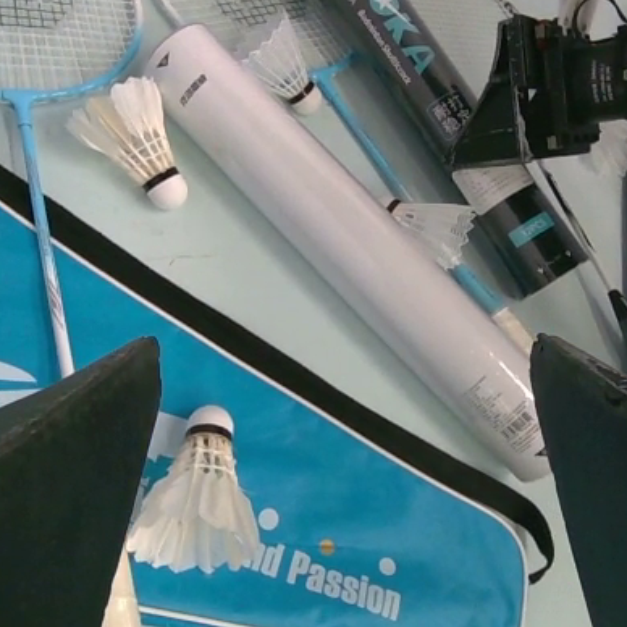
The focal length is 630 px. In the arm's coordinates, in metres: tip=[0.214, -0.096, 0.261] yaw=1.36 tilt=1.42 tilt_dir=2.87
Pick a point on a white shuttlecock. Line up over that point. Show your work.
White shuttlecock: pixel (194, 522)
Going straight down, the gripper lands at: (197, 499)
Offset right in the picture ≈ 0.000 m
Offset up in the picture ≈ -0.010 m
Picture right, in the arm's axes = (cos(yaw), sin(yaw)) = (cos(1.36), sin(1.36)) = (0.209, 0.978)
Picture up, in the arm's axes = (-sin(yaw), cos(yaw)) = (-0.978, 0.209)
Move = offset right × picture right + offset up × picture up = 0.000 × (0.209, 0.978) + (-0.010) × (-0.978, 0.209) = (0.010, -0.002) m
Target = tip + move = (0.214, -0.096) + (0.010, -0.002) = (0.224, -0.098) m
Distance to move = √(0.010² + (-0.002)²) = 0.010 m
Lined up before the move (within 0.02 m)? 0.010 < 0.02, so yes
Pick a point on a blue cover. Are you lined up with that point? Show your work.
Blue cover: pixel (382, 563)
Going straight down, the gripper lands at: (197, 499)
Offset right in the picture ≈ 0.120 m
Offset up in the picture ≈ -0.020 m
Picture right, in the arm's axes = (cos(yaw), sin(yaw)) = (cos(1.36), sin(1.36)) = (0.209, 0.978)
Picture up, in the arm's axes = (-sin(yaw), cos(yaw)) = (-0.978, 0.209)
Move = offset right × picture right + offset up × picture up = 0.120 × (0.209, 0.978) + (-0.020) × (-0.978, 0.209) = (0.045, 0.113) m
Target = tip + move = (0.214, -0.096) + (0.045, 0.113) = (0.259, 0.017) m
Distance to move = √(0.045² + 0.113²) = 0.122 m
Lined up (within 0.02 m)? 0.122 ≥ 0.02, so no
